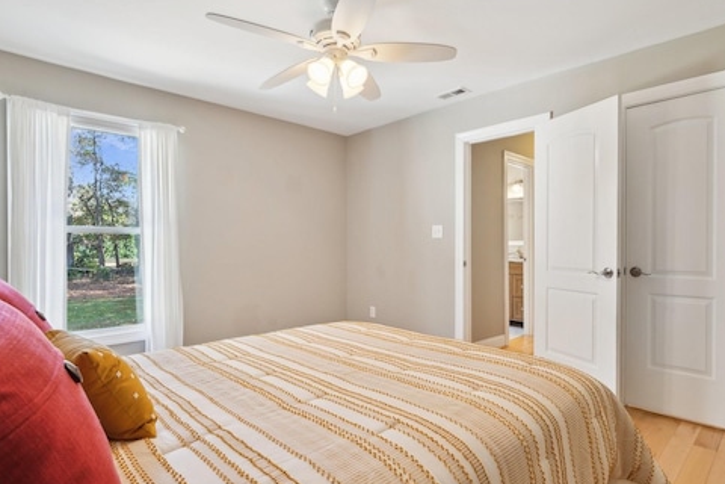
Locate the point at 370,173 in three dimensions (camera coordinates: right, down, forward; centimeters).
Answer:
(11, -75, 453)

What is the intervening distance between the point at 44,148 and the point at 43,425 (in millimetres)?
2967

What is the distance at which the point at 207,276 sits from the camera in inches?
147

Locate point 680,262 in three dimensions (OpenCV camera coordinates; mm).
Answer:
(2024, 130, 2479)

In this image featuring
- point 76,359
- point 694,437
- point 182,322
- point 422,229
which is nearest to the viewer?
point 76,359

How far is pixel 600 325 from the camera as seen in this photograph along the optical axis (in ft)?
8.58

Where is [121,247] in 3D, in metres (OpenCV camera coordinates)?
(-1.91, 0.05, 3.38)

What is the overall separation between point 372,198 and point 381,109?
3.23ft

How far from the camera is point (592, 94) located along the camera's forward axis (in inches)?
114

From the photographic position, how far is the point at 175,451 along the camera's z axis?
1.02 meters

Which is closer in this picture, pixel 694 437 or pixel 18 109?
pixel 694 437

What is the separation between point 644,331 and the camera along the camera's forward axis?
2.63m

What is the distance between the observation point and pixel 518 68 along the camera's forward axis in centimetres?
304

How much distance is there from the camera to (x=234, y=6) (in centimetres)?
236

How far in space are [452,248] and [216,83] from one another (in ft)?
8.01

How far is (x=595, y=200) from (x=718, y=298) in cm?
91

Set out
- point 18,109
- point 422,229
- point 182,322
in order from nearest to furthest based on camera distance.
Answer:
point 18,109 → point 182,322 → point 422,229

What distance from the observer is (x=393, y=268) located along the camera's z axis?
4316 mm

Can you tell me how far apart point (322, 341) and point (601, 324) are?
187cm

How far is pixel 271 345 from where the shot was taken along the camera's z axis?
2020 millimetres

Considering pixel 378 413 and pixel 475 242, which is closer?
pixel 378 413

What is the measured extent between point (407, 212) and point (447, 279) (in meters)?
0.83

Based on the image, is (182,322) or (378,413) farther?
(182,322)
